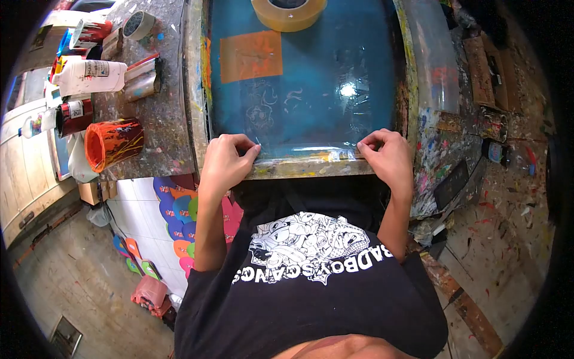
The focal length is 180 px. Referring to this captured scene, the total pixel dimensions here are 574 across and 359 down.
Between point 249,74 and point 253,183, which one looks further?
point 253,183

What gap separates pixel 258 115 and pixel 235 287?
1.005 ft

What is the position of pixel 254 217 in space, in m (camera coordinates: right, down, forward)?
(-0.064, 0.095, 0.436)

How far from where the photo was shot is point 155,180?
1056 mm

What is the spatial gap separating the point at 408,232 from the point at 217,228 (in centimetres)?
66.5

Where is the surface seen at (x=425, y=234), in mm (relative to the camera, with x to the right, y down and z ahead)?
(556, 215, 516)

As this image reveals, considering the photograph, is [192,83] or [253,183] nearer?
[192,83]

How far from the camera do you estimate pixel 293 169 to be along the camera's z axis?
1.124ft

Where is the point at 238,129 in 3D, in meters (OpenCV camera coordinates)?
(-0.084, -0.099, 0.356)

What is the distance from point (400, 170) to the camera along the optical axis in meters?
0.250

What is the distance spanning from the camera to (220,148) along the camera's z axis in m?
0.283

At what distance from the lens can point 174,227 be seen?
119.3 cm

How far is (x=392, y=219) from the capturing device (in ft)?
0.958

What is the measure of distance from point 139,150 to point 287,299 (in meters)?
0.479

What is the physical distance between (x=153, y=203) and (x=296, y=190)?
1.238m

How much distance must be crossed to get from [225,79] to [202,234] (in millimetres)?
305

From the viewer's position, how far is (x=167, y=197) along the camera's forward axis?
3.627ft

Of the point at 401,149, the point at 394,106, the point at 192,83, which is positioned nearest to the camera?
the point at 401,149

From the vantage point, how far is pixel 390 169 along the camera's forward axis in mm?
258

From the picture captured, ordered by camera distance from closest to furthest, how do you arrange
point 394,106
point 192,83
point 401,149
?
point 401,149, point 192,83, point 394,106

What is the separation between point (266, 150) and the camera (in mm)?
364

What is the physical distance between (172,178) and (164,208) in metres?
0.259
